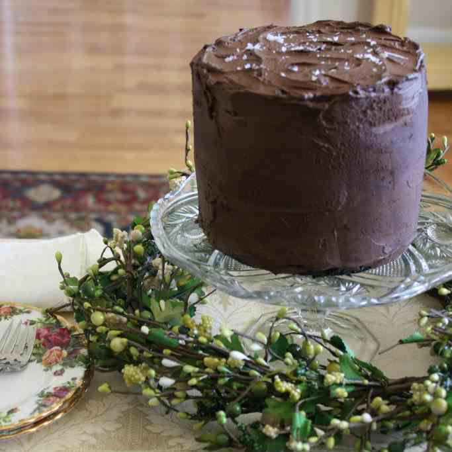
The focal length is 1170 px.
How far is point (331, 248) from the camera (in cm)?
85.3
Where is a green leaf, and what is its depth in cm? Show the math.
Pixel: (372, 370)
Edges: (354, 358), (387, 380)
Apparent span = √((387 − 354)² + (380 − 358)²) = 40 px
True span ≈ 2.8 cm
Depth = focal length × true span ÷ apparent span = 1170 × 2.8 ÷ 40 = 81.9 cm
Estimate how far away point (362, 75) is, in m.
0.815
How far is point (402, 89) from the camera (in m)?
0.815
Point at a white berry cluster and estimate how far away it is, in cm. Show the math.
Pixel: (287, 388)
Edges: (274, 380), (300, 398)
Apparent span = √((300 − 274)² + (398 − 380)²) = 32 px
True span ≈ 2.1 cm
Depth = focal length × true span ÷ apparent span = 1170 × 2.1 ÷ 32 = 76.8 cm
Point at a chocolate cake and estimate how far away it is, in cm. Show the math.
Pixel: (310, 145)
Edges: (306, 272), (316, 22)
Apparent span = √((316 − 306)² + (272 − 22)²) = 250 px
True span ≈ 17.9 cm
Depth = focal length × true span ÷ apparent span = 1170 × 17.9 ÷ 250 = 83.8 cm
